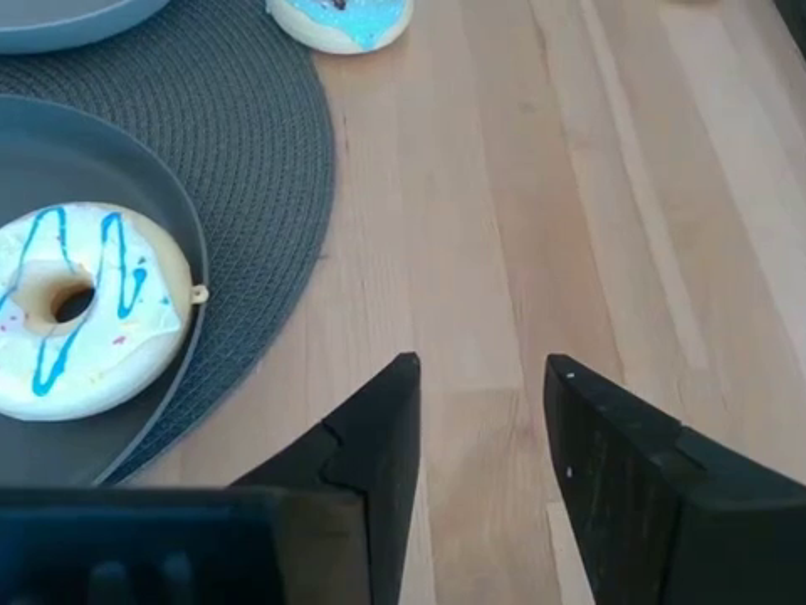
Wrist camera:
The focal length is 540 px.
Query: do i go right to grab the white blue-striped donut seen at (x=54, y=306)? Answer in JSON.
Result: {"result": false}
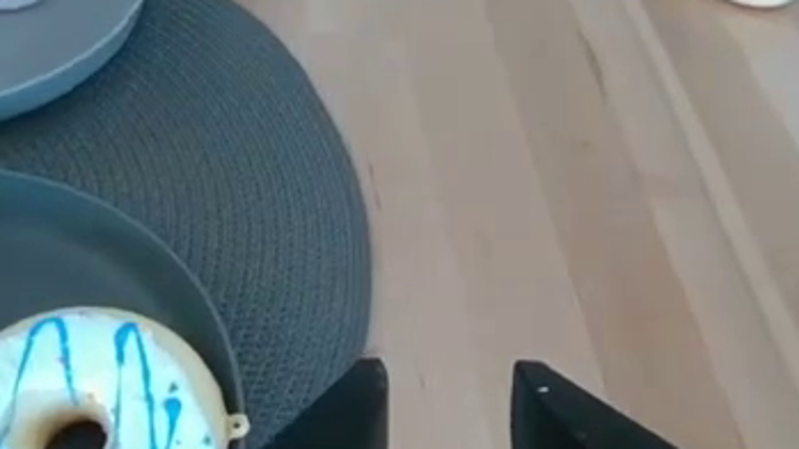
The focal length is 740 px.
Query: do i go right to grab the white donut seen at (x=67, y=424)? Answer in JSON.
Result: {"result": false}
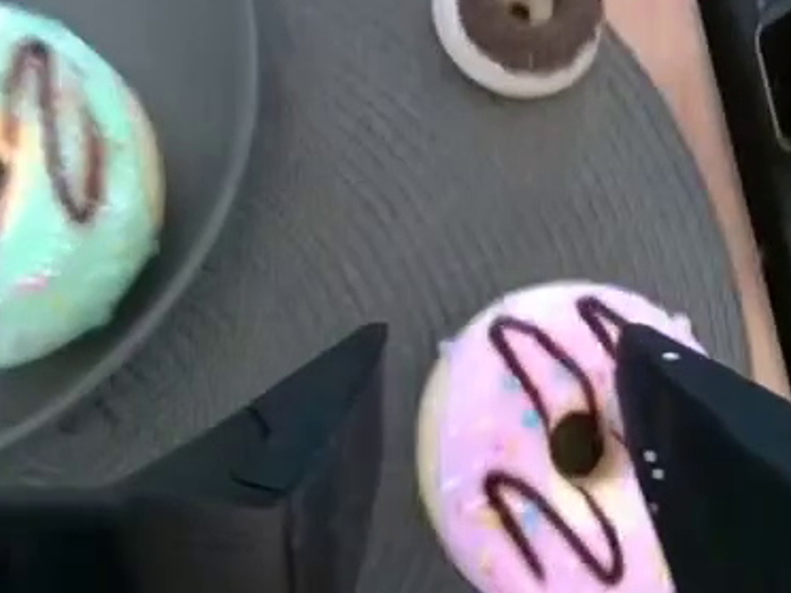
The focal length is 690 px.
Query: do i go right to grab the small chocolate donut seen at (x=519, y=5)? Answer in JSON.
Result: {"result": true}
